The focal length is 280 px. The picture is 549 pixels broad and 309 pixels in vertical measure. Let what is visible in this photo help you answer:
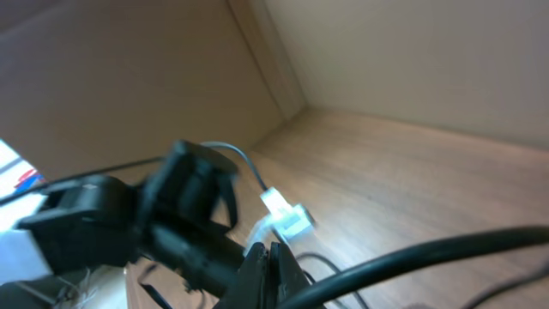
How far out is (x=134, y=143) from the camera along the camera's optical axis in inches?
30.90

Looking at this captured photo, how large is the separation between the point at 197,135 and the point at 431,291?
0.704m

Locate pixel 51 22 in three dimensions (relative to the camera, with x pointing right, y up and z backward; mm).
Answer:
(-503, 299, -630)

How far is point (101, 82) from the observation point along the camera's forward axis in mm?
707

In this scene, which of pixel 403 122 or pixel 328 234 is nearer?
pixel 328 234

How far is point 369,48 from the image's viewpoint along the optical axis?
2.138 feet

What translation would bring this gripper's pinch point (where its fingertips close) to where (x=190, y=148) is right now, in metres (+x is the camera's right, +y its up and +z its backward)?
(-0.074, 0.040, -0.162)

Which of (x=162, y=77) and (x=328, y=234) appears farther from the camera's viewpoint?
(x=162, y=77)

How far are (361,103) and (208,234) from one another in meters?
0.659

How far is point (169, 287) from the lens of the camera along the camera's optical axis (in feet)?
2.079

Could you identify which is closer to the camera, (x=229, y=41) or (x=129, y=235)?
(x=129, y=235)

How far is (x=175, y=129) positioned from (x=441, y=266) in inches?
28.45

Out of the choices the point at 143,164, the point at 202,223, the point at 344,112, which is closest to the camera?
the point at 202,223

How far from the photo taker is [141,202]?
258mm

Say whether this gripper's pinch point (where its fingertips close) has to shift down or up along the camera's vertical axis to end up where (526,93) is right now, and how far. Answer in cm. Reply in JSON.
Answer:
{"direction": "up", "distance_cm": 13.5}

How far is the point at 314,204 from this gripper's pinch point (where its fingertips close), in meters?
0.549

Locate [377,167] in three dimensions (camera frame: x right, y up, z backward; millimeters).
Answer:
(240, -32, -629)

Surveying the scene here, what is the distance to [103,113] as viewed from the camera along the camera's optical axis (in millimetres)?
729

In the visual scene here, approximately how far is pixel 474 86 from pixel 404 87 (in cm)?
15.1

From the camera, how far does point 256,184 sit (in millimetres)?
788

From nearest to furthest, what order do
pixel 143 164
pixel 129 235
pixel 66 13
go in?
pixel 129 235, pixel 66 13, pixel 143 164

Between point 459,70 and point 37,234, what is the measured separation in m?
0.654

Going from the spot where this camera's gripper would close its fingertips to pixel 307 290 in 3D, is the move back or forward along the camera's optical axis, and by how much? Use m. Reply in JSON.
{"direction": "back", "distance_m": 0.035}

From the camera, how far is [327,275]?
484mm

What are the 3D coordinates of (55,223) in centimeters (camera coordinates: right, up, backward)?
(-16.7, -5.4, -21.2)

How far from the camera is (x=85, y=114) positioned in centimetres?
71.2

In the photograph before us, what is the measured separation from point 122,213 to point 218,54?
67.7cm
